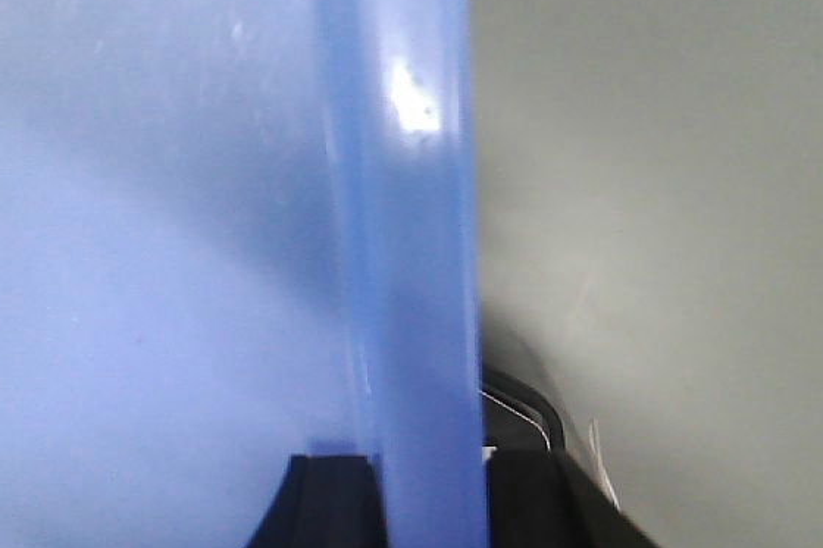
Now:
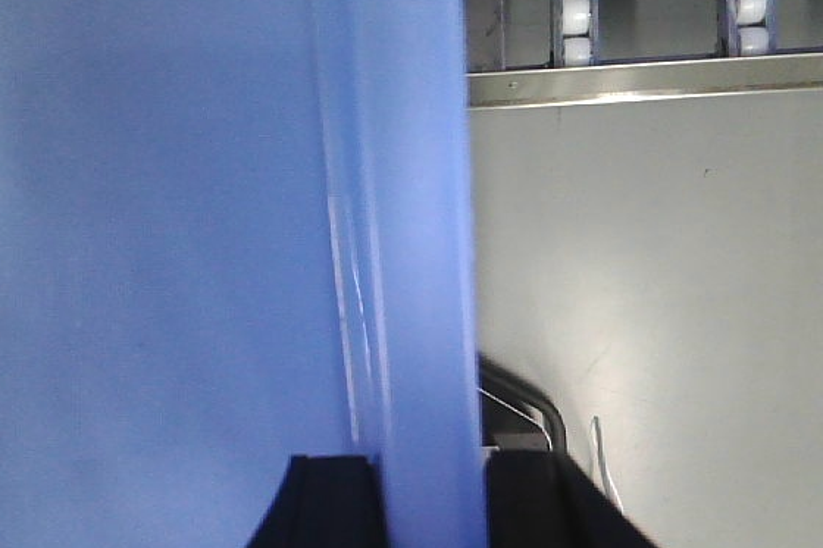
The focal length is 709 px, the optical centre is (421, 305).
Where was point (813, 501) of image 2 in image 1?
[814, 503]
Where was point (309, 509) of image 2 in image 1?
on the gripper
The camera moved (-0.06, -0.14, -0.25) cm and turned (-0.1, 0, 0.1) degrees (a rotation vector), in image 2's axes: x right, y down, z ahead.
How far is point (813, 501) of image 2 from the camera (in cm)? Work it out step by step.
In image 1: (814, 503)
Lens distortion: small
Corrected for the turn = (814, 503) rotated by (0.1, 0, -0.1) degrees = (814, 501)
Shift in x = 814 − 813 = 1 px, too small to triangulate
Depth by eye ≈ 98.2 cm
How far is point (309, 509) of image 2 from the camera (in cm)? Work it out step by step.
In image 1: it moves with the camera, so can't triangulate
Depth by eye ≈ 9.5 cm
